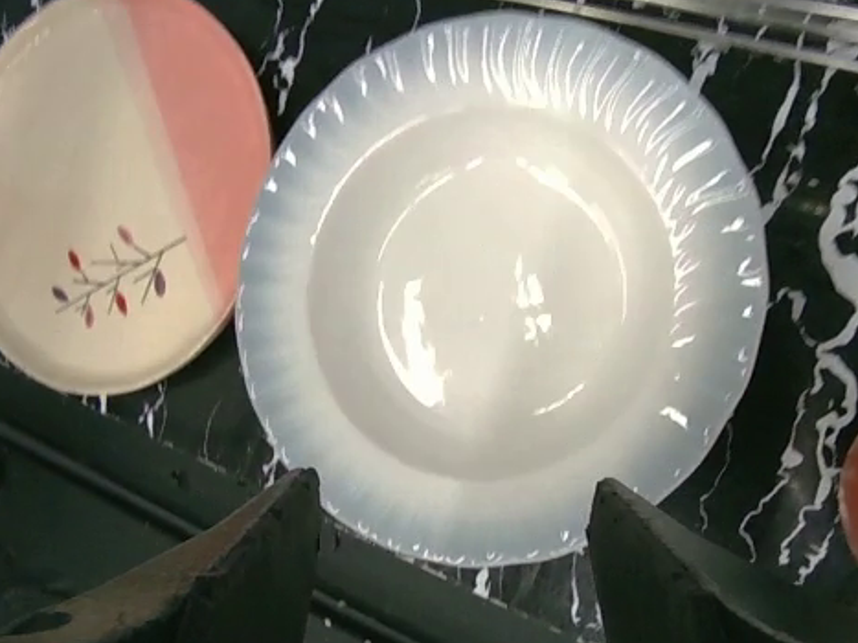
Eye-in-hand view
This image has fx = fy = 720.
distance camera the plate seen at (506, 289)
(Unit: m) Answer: 0.288m.
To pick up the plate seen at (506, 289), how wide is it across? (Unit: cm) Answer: 20.5cm.
